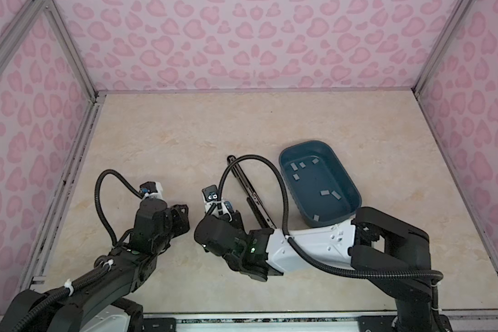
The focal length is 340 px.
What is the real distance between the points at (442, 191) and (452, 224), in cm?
10.1
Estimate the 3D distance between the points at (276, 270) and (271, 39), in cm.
72.5
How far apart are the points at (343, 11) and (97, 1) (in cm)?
73.2
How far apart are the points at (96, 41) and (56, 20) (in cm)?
13.0
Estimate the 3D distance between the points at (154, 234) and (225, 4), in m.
0.676
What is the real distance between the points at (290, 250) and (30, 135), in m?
0.773
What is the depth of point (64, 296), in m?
0.475
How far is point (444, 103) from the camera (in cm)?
113.3
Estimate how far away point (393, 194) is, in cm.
97.5
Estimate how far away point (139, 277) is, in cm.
63.5
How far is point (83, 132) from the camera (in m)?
1.173
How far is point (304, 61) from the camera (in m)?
1.178
